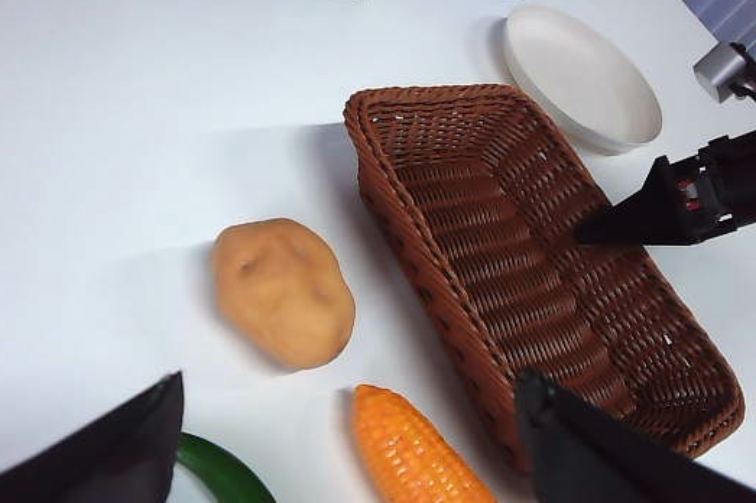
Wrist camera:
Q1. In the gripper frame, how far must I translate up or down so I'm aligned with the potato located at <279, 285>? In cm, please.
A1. 5.6cm down.

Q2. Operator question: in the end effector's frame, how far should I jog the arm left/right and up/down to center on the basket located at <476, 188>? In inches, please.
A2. 3.9in to the right, 2.1in down.

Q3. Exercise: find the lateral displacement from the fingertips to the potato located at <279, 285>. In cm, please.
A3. 3.6cm to the left.

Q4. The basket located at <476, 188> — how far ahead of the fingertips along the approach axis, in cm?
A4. 38.5cm.

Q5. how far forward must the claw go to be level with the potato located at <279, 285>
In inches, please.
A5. 7.5in.

